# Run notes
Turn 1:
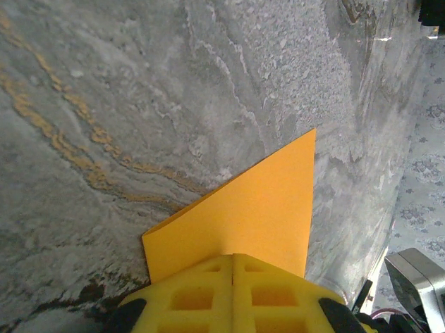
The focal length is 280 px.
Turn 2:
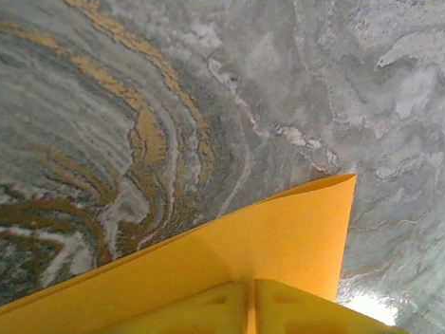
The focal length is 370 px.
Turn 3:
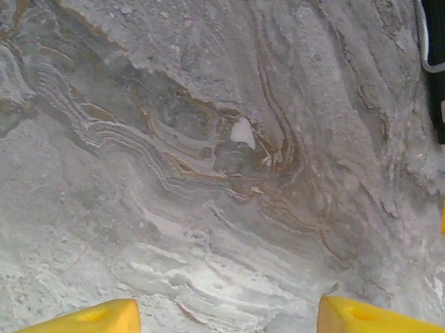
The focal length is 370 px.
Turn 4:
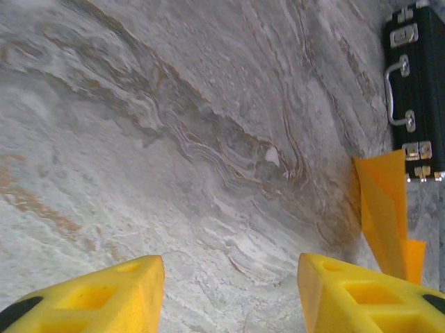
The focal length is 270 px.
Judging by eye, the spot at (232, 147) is 245 mm from the camera.
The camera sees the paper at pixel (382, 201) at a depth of 342 mm.
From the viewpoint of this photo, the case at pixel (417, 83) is 448 mm away.
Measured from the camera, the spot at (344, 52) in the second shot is 86 mm away.
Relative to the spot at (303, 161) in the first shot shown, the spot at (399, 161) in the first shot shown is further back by 290 mm.
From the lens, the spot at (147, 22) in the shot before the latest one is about 192 mm away.
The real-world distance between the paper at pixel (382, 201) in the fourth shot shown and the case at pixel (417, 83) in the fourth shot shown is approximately 242 mm.
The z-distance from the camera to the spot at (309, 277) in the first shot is 185 mm.
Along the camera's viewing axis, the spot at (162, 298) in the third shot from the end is 76 mm out.
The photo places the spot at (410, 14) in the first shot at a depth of 238 mm.
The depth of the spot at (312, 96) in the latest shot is 332 mm.
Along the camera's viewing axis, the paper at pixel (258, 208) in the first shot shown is 104 mm out.
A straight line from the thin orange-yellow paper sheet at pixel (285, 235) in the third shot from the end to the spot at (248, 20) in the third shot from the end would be 53 mm long.
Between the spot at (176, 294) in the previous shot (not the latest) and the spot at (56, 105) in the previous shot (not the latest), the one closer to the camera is the spot at (56, 105) in the previous shot (not the latest).
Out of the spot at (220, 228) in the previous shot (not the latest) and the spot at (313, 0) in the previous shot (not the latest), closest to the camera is the spot at (220, 228) in the previous shot (not the latest).
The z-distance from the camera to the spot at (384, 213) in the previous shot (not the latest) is 355 mm.
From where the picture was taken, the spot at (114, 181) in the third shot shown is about 174 mm away.
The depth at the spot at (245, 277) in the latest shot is 243 mm.
